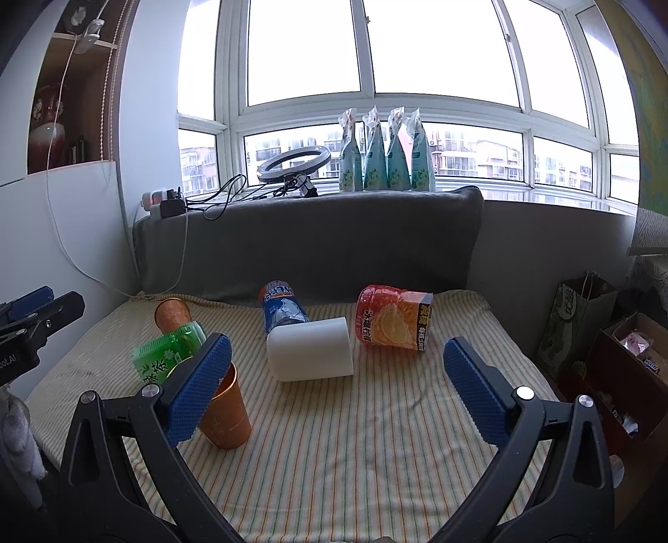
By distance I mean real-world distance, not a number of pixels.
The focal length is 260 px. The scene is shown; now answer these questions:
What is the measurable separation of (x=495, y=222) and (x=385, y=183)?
298 mm

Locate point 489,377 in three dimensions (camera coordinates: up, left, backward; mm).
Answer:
(-39, -53, -71)

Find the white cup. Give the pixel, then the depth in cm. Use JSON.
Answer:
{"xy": [310, 349], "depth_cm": 27.5}

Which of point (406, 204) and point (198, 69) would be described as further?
point (198, 69)

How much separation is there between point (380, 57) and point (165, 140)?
1063mm

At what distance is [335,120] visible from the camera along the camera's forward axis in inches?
43.49

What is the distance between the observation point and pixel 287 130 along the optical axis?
1.174m

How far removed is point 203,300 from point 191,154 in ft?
2.628

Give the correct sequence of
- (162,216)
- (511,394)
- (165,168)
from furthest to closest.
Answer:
(165,168) → (162,216) → (511,394)

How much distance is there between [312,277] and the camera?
1.717ft

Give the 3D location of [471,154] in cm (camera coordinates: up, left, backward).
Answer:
(56.5, -69.9, -110.9)

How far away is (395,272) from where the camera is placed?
1.660ft

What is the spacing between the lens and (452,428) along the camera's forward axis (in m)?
0.202

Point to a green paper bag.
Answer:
[572,321]

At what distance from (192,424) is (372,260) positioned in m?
0.457

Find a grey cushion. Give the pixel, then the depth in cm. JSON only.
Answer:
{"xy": [313, 238], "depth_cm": 50.1}

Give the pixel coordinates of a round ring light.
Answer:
[293,163]

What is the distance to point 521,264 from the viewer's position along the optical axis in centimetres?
47.3

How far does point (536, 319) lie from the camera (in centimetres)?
51.2

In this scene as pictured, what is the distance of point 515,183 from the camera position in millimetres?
1095

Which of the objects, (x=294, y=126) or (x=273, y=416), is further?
(x=294, y=126)

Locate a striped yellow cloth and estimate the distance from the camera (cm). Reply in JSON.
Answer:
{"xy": [375, 439], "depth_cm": 20.8}
